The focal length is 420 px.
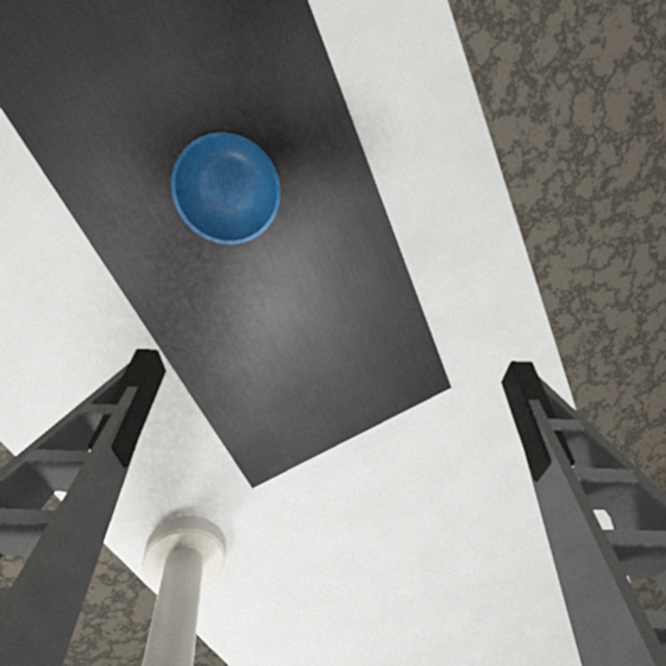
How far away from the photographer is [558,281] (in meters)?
1.282

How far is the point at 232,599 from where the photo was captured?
532 millimetres

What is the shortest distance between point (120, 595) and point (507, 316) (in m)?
1.467

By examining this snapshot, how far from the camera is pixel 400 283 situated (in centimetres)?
44.2

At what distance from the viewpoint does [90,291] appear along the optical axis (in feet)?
1.269

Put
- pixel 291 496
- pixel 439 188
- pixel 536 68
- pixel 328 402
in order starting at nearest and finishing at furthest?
pixel 439 188 < pixel 328 402 < pixel 291 496 < pixel 536 68

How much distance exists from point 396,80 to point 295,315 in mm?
237

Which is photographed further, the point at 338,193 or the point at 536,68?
the point at 536,68

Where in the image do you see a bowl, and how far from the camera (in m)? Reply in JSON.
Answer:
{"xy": [225, 188], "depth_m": 0.377}

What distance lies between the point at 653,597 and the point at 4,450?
2.576 m

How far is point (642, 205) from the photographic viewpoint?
4.129 feet

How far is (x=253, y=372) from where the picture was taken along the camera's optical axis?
0.441 metres

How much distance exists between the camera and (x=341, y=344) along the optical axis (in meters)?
0.451

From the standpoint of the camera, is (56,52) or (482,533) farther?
(482,533)

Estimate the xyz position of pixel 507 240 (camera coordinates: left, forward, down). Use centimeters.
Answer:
(-18.7, 45.3, -9.9)

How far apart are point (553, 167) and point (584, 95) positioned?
187 millimetres

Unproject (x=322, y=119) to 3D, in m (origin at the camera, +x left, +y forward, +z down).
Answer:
(0.009, 0.379, -0.191)

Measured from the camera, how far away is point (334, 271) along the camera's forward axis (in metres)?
0.424
